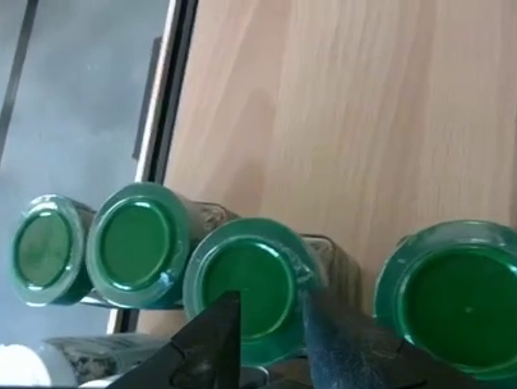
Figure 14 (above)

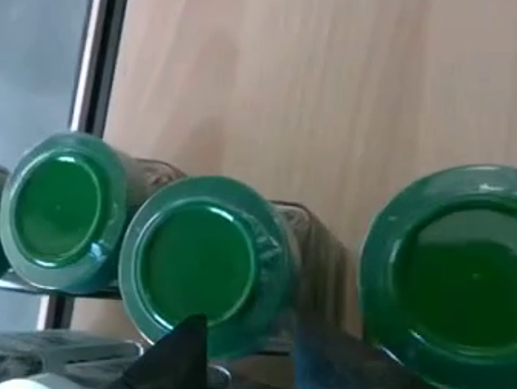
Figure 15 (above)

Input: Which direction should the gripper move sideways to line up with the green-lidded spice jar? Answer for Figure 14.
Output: left
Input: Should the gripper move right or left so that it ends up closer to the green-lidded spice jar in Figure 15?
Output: left
